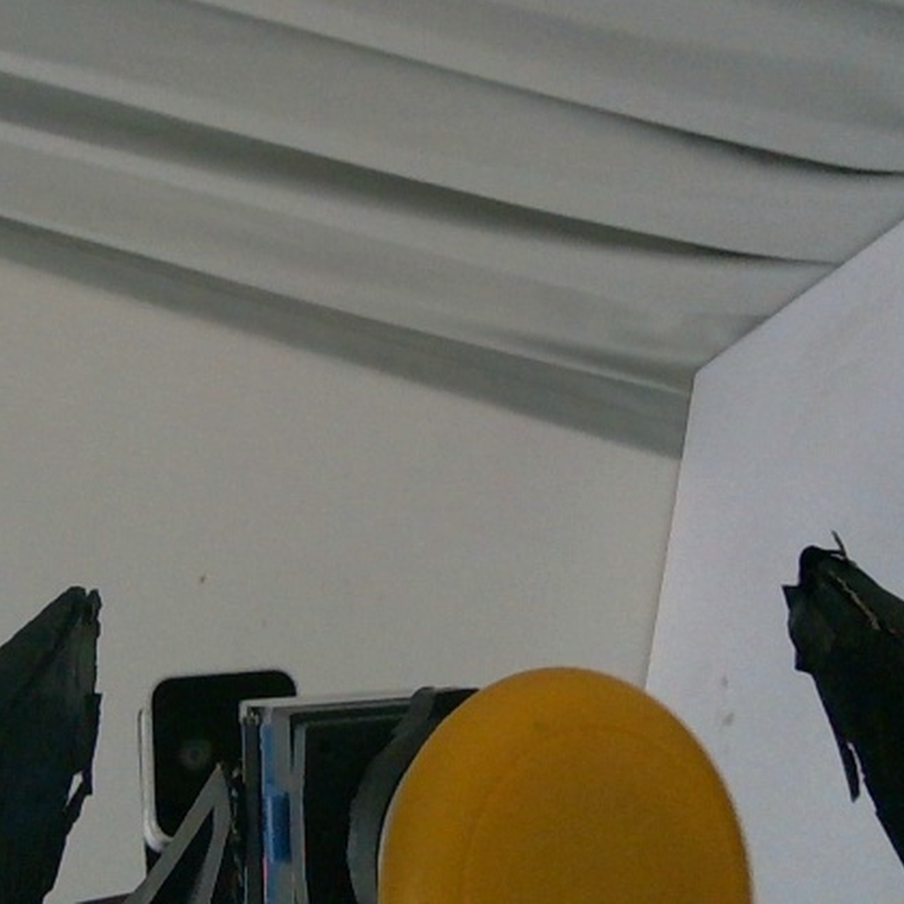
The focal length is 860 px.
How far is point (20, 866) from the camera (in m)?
0.080
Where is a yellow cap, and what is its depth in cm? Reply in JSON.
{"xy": [565, 797], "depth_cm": 7.4}
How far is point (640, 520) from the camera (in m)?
0.823
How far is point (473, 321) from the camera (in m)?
0.810
